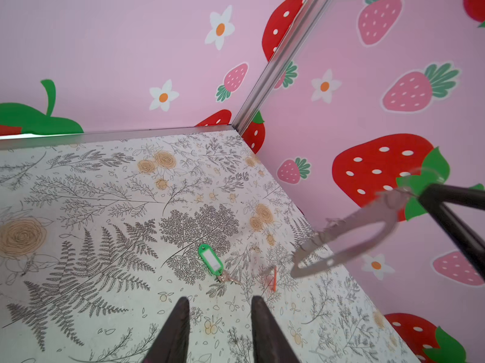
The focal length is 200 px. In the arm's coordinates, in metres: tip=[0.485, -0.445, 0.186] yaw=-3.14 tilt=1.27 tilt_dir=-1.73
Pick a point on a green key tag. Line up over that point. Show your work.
Green key tag: at (213, 262)
Going straight down, the gripper lands at: (141, 358)
Offset right in the picture: about 0.074 m
Offset up in the picture: about 0.107 m
Picture right, in the arm's axes = (cos(yaw), sin(yaw)) = (cos(-3.14), sin(-3.14)) = (-1.000, -0.002)
Picture up, in the arm's axes = (-sin(yaw), cos(yaw)) = (0.002, -1.000)
Move = offset right * picture right + offset up * picture up = 0.074 * (-1.000, -0.002) + 0.107 * (0.002, -1.000) = (-0.074, -0.107) m
New position = tip + move = (0.485, -0.445) + (-0.074, -0.107) = (0.411, -0.552) m
Distance to move = sqrt((-0.074)^2 + (-0.107)^2) = 0.130 m
Lined up before moving (within 0.02 m)? 0.130 >= 0.02, so no
